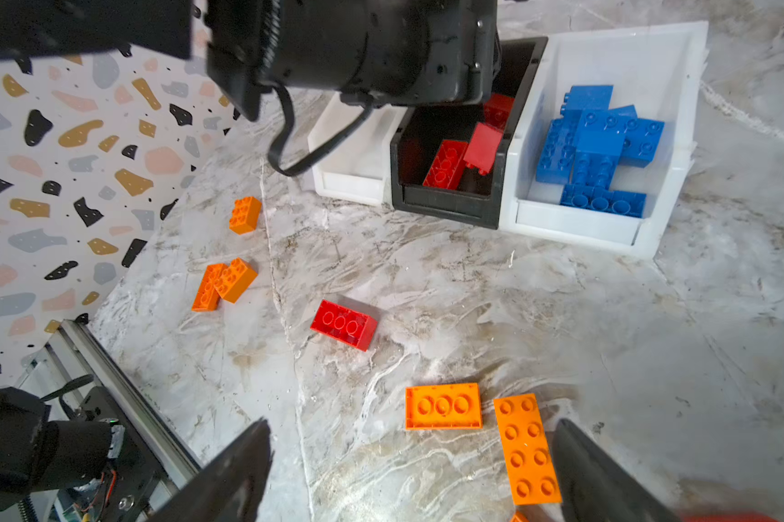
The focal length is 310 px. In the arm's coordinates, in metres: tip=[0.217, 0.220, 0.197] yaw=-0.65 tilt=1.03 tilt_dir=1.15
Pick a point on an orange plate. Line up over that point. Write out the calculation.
Orange plate: pixel (528, 448)
Spot straight below the gripper: (491, 444)
Offset right in the picture ≈ 0.029 m
Offset up in the picture ≈ -0.003 m
Picture right, in the arm's axes = (cos(yaw), sin(yaw)) = (cos(-0.65), sin(-0.65)) = (0.796, -0.605)
Picture up, in the arm's axes = (-sin(yaw), cos(yaw)) = (0.605, 0.796)
Move = offset right * picture right + offset up * picture up = 0.029 * (0.796, -0.605) + (-0.003) * (0.605, 0.796) = (0.021, -0.020) m
New position = tip + move = (0.217, 0.220) + (0.021, -0.020) = (0.238, 0.200) m
Distance to move = sqrt(0.021^2 + (-0.020)^2) = 0.029 m
Lined up before moving (within 0.02 m)? 0.029 >= 0.02, so no
